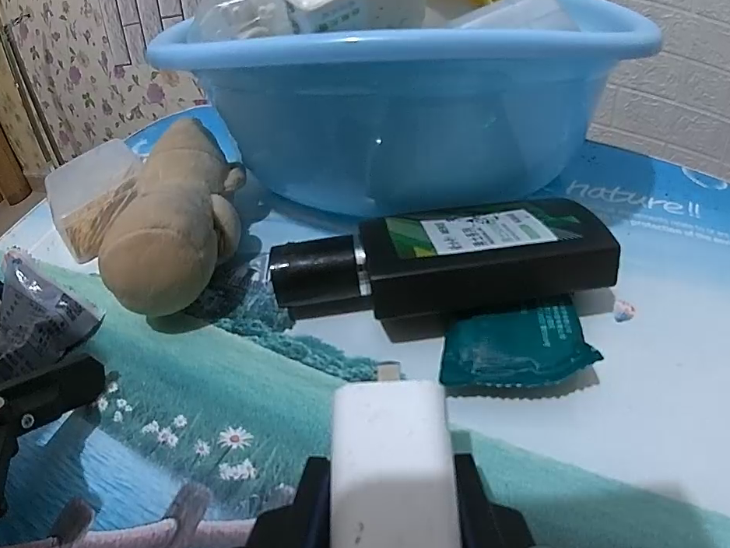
object length the green packet at (520, 350): 4.9 cm
lens-to-black bottle at (473, 265) distance: 14.5 cm
more distant: the round table at (707, 444) or the white plug adapter at (395, 490): the round table
the green packet at (520, 350) range from camera: 14.8 cm
